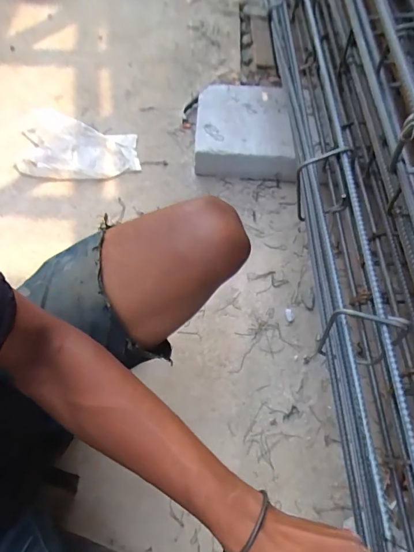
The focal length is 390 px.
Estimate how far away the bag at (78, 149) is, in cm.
82.8
